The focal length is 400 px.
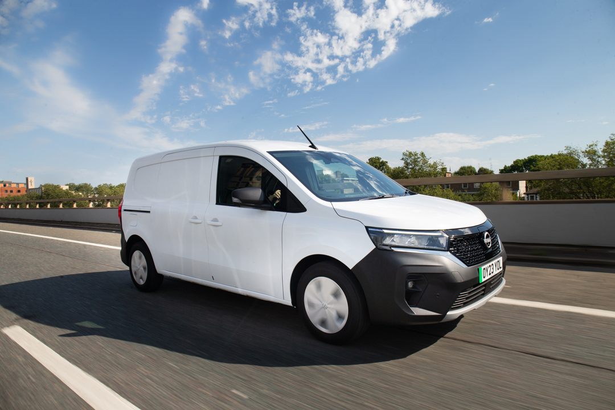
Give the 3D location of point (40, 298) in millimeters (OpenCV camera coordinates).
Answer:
(-3404, 1193, 5035)

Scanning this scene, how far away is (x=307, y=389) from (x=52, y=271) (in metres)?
6.22

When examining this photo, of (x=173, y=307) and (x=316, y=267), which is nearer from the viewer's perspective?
(x=316, y=267)

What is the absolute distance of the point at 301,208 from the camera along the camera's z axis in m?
3.31

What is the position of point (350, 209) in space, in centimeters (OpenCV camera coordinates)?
(33, 4, 307)

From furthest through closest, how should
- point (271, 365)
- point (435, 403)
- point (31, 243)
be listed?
point (31, 243) > point (271, 365) > point (435, 403)

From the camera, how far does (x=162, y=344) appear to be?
3381 mm

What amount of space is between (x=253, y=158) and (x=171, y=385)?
2.09 meters

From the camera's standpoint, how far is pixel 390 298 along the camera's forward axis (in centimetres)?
280

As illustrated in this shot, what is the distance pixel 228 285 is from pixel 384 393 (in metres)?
1.98

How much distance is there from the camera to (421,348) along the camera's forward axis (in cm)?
308

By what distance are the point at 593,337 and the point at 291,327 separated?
2477 millimetres

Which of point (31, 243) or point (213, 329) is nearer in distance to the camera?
point (213, 329)

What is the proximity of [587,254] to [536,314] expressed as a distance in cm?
325

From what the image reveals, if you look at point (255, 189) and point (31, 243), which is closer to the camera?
point (255, 189)

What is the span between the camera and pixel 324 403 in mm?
2365

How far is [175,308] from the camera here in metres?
4.45

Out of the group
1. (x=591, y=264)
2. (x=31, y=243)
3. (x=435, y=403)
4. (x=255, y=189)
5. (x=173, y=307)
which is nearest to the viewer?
(x=435, y=403)

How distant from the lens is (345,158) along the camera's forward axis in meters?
4.36

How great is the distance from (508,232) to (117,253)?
324 inches

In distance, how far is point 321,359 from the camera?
9.71ft

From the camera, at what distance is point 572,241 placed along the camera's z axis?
6.54 metres

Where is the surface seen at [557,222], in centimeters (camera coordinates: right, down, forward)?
(424, 29, 670)
